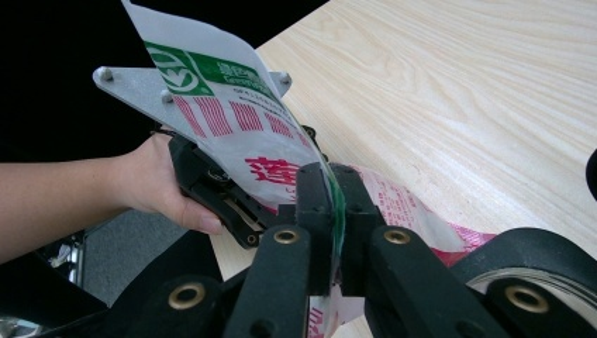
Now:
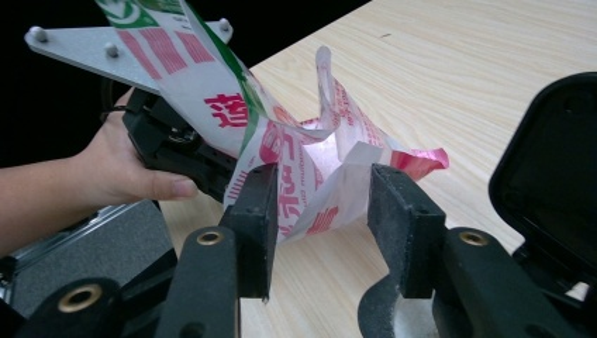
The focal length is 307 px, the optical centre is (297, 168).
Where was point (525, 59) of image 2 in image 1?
out of view
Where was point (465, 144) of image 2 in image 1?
[538, 108]
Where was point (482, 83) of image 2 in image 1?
[565, 30]
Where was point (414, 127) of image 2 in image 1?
[472, 89]
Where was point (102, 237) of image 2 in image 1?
hidden
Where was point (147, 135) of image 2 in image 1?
moved
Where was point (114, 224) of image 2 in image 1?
hidden
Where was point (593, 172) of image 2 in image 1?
out of view
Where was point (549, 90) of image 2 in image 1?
out of view
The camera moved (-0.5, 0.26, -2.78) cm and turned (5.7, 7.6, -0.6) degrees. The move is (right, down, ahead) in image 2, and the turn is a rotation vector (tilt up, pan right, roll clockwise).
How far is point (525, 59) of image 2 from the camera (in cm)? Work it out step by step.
Same point in image 1: out of view, so can't triangulate
Depth by eye ≈ 33.9 cm
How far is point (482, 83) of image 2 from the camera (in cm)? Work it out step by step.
Same point in image 1: (565, 30)
Lens distortion: small
Without the rotation = (565, 30) rotated by (-5.7, -7.6, 0.6) degrees = (494, 78)
Shift in x = 494 - 482 = 12 px
Pixels from centre = 494 - 297 = 197 px
Depth = (focal length · move right - pixels from centre · move ahead) / shift = (307 · (-0.5) - 197 · (-2.78)) / 12 = (-153.5 - (-547.66)) / 12 = 394.16 / 12 = 32.8 cm
